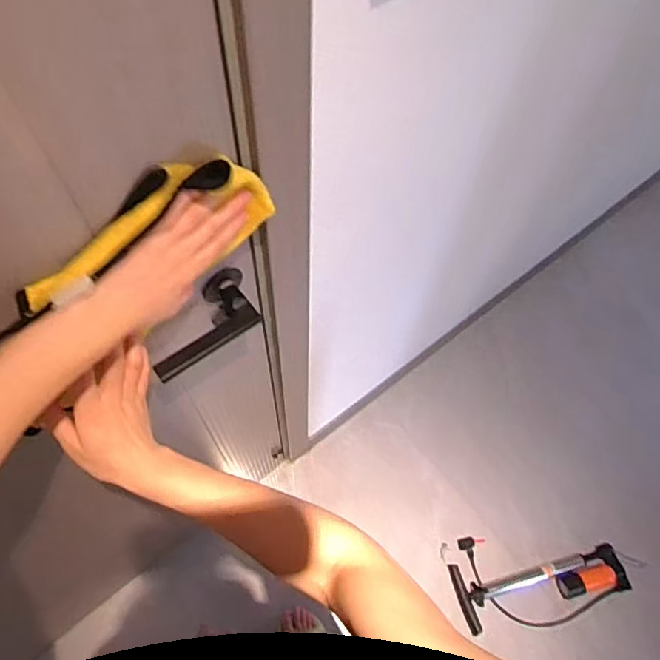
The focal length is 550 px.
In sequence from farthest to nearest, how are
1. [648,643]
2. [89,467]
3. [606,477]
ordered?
1. [606,477]
2. [648,643]
3. [89,467]

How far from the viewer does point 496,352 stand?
1.726 meters

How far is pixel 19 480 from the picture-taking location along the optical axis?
4.251 ft

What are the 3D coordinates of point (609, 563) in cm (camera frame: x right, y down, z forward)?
(70.2, 58.7, 139.1)

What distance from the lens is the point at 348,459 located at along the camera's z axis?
1.587m

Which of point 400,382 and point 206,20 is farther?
point 400,382

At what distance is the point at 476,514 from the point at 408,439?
268 mm

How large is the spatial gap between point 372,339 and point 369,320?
0.058 meters

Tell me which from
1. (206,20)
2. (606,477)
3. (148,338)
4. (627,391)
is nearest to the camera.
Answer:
(206,20)

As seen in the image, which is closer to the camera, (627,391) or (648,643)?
(648,643)

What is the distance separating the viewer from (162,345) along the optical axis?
2.092 ft

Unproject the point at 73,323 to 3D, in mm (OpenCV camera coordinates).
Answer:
(-198, -5, 428)

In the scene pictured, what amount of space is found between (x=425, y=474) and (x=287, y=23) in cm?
133.7

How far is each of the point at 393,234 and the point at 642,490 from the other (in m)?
0.976

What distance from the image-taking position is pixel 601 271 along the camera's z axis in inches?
76.58

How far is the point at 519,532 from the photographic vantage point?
145.6cm

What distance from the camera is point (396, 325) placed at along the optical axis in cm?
160.0

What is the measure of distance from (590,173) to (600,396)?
0.811 m

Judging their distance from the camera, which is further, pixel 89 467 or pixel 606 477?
pixel 606 477

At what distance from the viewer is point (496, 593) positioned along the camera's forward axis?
139.8 cm

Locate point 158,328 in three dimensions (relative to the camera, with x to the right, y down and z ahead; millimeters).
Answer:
(-192, -2, 619)

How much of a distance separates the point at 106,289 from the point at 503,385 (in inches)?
57.10

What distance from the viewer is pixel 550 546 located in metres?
1.436
